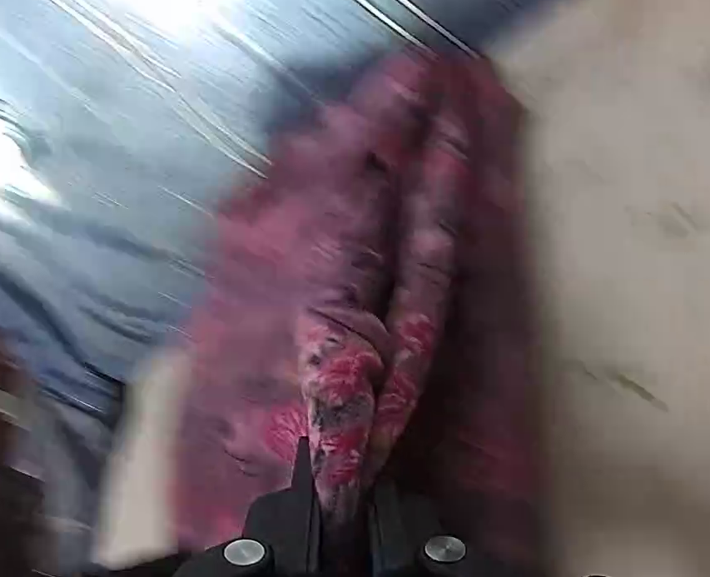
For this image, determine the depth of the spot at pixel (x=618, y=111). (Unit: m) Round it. Its depth is about 0.16 m.
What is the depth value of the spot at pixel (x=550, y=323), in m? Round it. Somewhere near 0.15 m.
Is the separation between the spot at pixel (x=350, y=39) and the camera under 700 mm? Yep.
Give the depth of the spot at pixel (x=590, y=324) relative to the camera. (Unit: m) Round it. Maybe 0.14 m.
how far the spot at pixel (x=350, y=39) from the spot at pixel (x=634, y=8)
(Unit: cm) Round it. Close to 16 cm.
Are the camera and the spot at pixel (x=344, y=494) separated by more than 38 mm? Yep.
